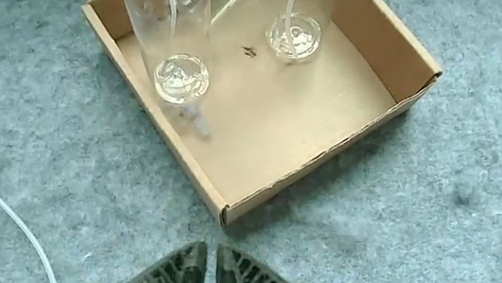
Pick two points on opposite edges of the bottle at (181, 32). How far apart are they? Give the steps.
Physical span ~ 3.8 cm
Edges: (133, 32), (208, 32)
Span in pixels = 208 - 133 = 75 px
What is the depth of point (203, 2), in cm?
20.5
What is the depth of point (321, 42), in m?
0.292
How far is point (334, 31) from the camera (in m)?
0.295
